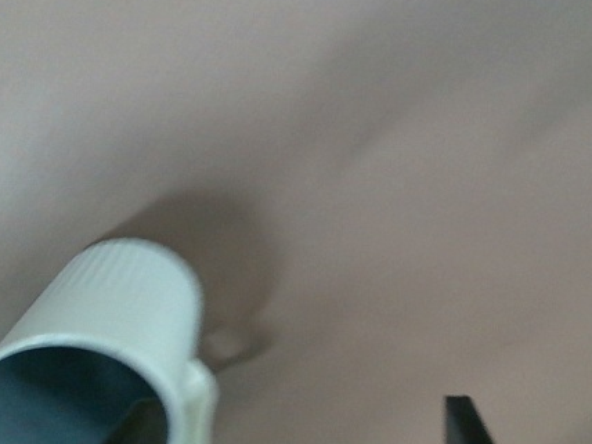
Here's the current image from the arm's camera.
Depth aside, aligning with the white cup at <105, 342> needs a move of 2.9 inches to the left and 0.4 inches up.
The approach-axis offset between the TCP and the white cup at <105, 342> is 1.2 inches.
